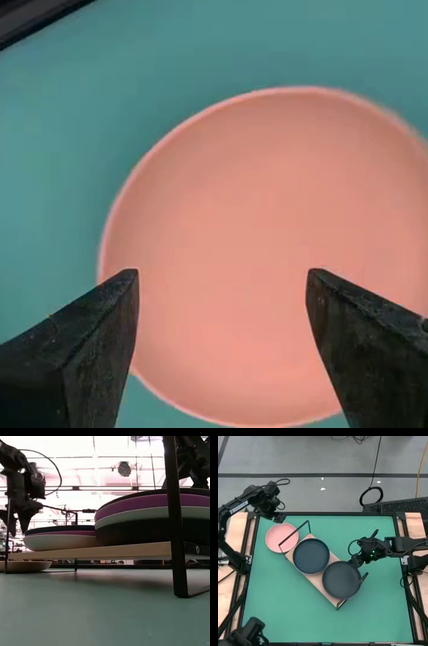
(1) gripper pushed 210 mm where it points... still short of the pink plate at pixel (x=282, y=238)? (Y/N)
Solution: N
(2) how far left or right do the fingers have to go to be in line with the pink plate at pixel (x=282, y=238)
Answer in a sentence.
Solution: Centering the tool tip on the pink plate at pixel (x=282, y=238) calls for a sideways translation of 35 mm to the right.
